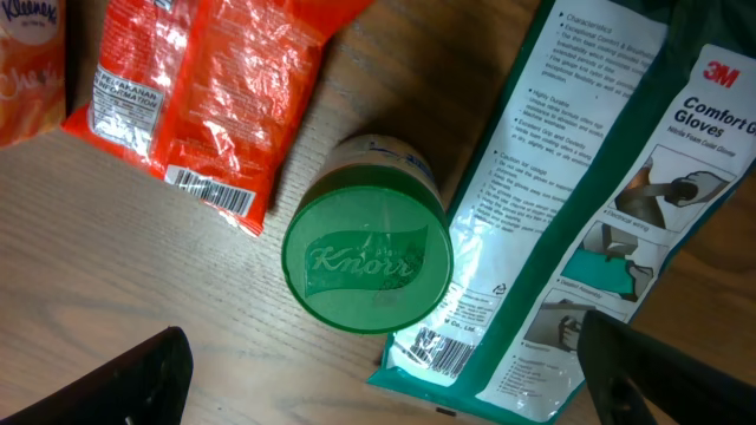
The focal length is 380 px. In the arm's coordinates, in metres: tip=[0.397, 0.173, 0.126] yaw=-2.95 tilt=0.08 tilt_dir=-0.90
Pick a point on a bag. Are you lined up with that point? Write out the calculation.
Bag: pixel (484, 360)
Where the gripper would land: (380, 255)
Gap right in the picture ≈ 0.067 m
Gap up in the picture ≈ -0.111 m
Picture right, in the arm's axes = (cos(yaw), sin(yaw)) = (cos(-2.95), sin(-2.95)) = (-0.982, -0.190)
Picture up, in the arm's axes = (-sin(yaw), cos(yaw)) = (0.190, -0.982)
Move = gap right * picture right + gap up * picture up = 0.067 * (-0.982, -0.190) + (-0.111) * (0.190, -0.982) = (-0.087, 0.096) m
Goal = tip + move = (0.397, 0.173) + (-0.087, 0.096) = (0.310, 0.269) m
Distance to move = sqrt((-0.087)^2 + 0.096^2) = 0.130 m
Lined up (within 0.02 m)? 0.130 >= 0.02, so no
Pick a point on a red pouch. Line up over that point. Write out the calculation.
Red pouch: pixel (206, 76)
Where the gripper would land: (380, 255)
Gap right in the picture ≈ -0.079 m
Gap up in the picture ≈ 0.062 m
Picture right, in the arm's axes = (cos(yaw), sin(yaw)) = (cos(-2.95), sin(-2.95)) = (-0.982, -0.190)
Picture up, in the arm's axes = (-sin(yaw), cos(yaw)) = (0.190, -0.982)
Move = gap right * picture right + gap up * picture up = -0.079 * (-0.982, -0.190) + 0.062 * (0.190, -0.982) = (0.089, -0.046) m
Goal = tip + move = (0.397, 0.173) + (0.089, -0.046) = (0.486, 0.127) m
Distance to move = sqrt(0.089^2 + (-0.046)^2) = 0.100 m
Lined up before the move (within 0.02 m)? 0.100 >= 0.02, so no
